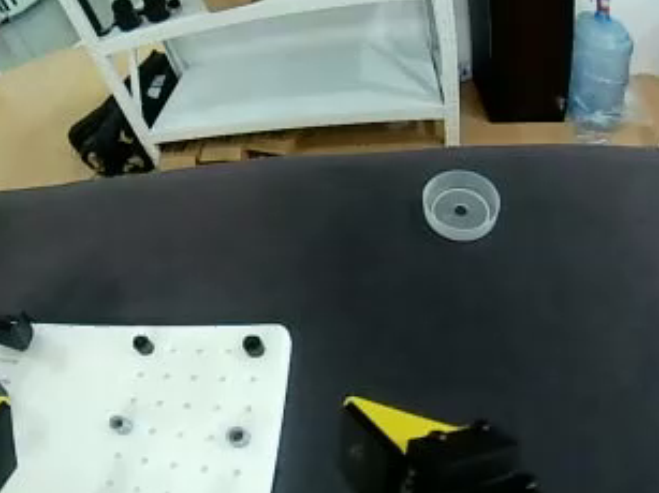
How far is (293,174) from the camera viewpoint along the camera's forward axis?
1.315 ft

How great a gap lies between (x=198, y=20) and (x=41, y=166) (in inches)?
49.44

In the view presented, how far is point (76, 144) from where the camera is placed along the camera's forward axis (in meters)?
1.759

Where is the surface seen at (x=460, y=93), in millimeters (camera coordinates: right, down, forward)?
(557, -596, 1709)

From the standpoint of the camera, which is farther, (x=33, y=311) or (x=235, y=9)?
(x=235, y=9)

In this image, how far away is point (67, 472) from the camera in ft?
0.771

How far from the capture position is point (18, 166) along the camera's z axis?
1.913 meters

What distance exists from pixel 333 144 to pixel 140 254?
1.316 meters

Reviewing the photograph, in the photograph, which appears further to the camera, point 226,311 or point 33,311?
point 33,311

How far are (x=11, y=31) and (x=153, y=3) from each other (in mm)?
2931

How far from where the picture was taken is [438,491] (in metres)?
0.070

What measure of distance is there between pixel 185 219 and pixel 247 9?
102.1 cm

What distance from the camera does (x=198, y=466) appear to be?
0.238 meters

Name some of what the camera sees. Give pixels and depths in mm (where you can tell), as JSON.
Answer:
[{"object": "dark desk", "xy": [539, 331], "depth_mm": 274}, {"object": "clear cup", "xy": [460, 200]}, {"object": "white board", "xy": [187, 384], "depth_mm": 274}]

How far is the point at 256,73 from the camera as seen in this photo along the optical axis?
5.703ft

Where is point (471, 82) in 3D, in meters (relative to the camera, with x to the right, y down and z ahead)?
(0.627, -0.660, 1.753)

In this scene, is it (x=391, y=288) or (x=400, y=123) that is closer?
(x=391, y=288)

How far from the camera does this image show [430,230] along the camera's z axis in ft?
1.113
